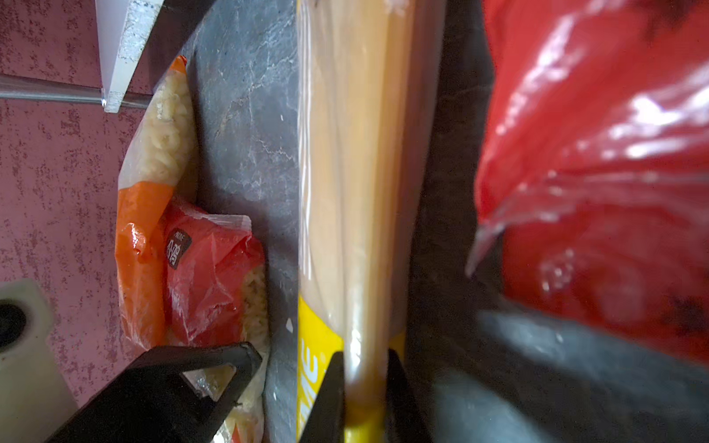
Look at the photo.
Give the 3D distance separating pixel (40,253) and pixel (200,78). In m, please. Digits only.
0.484
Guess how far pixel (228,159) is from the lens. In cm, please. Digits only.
24.9
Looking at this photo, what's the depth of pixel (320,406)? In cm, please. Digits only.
7.4
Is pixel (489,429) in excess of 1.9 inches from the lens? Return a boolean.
true
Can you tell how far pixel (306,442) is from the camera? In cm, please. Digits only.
6.5
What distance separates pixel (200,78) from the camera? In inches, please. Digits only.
11.5
